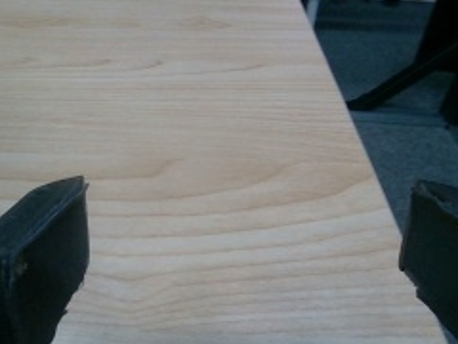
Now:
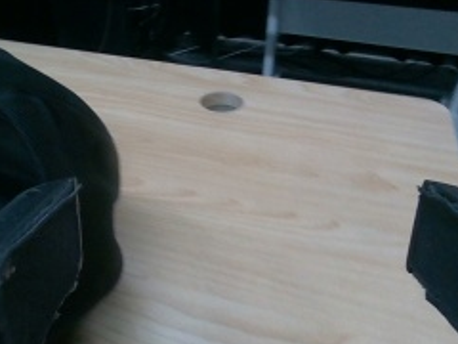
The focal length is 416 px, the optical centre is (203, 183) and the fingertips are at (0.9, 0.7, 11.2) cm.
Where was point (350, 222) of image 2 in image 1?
[176, 58]
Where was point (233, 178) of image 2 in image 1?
[31, 38]
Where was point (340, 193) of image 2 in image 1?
[165, 36]
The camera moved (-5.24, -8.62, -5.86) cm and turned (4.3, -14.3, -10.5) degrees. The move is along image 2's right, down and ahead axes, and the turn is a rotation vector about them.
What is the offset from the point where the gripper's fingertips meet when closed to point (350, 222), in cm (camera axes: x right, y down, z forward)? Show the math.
In image 1: (176, 58)
Lens distortion: small
Without the rotation = (176, 58) rotated by (-4.3, 14.3, 10.5) degrees = (300, 96)
Parallax in y = 96 − 222 = -126 px
Pixels from centre = 96 − 183 = -87 px
Depth = (focal length × move down − pixels from centre × move ahead) ÷ parallax = (416 × (-8.62) − (-87) × (-5.86)) ÷ (-126) = (-3585.92 − 509.82) ÷ (-126) = -4095.74 ÷ (-126) = 32.5 cm
Right of the camera = (x − centre x) × depth ÷ focal length = (350 − 203) × 32.5 ÷ 416 = 11.5 cm
Down from the camera = (y − centre y) × depth ÷ focal length = (222 − 183) × 32.5 ÷ 416 = 3.0 cm
From the fingertips = (right, down, depth) − fingertips = (11.5, 3.0, 32.5) − (0.9, 0.7, 11.2) = (10.6, 2.3, 21.3) cm
Between the fingers? no
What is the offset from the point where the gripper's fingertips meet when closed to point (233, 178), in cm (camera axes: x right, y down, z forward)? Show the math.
In image 1: (31, 38)
Lens distortion: small
Without the rotation = (31, 38) rotated by (-4.3, 14.3, 10.5) degrees = (169, 62)
Parallax in y = 62 − 178 = -116 px
Pixels from centre = 62 − 183 = -121 px
Depth = (focal length × move down − pixels from centre × move ahead) ÷ parallax = (416 × (-8.62) − (-121) × (-5.86)) ÷ (-116) = (-3585.92 − 709.06) ÷ (-116) = -4294.98 ÷ (-116) = 37.0 cm
Right of the camera = (x − centre x) × depth ÷ focal length = (233 − 203) × 37.0 ÷ 416 = 2.7 cm
Down from the camera = (y − centre y) × depth ÷ focal length = (178 − 183) × 37.0 ÷ 416 = -0.4 cm
From the fingertips = (right, down, depth) − fingertips = (2.7, -0.4, 37.0) − (0.9, 0.7, 11.2) = (1.8, -1.1, 25.8) cm
Between the fingers? no
